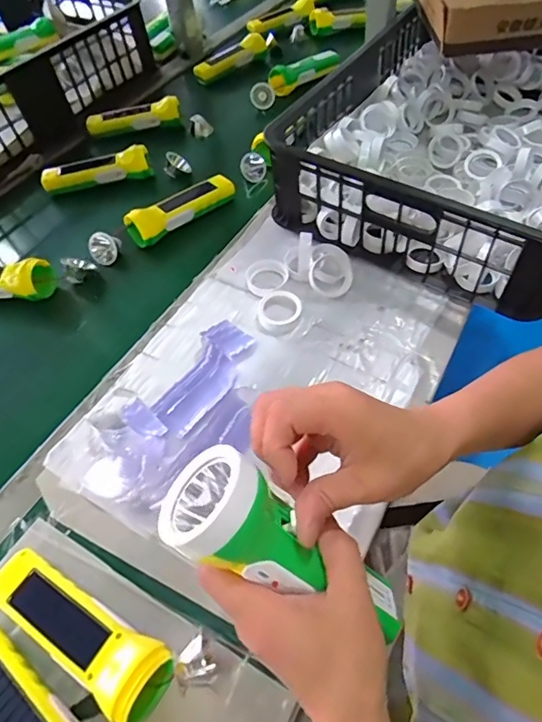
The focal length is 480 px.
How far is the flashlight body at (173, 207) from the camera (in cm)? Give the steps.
Edge pixels: (127, 231), (235, 186)
Actual size ≈ 17.1 cm
Size in the image = sqrt((235 - 127)^2 + (231 - 186)^2) = 117 px
Distance = focal length * actual size / size in the image = 480 * 17.1 / 117 = 70.2 cm
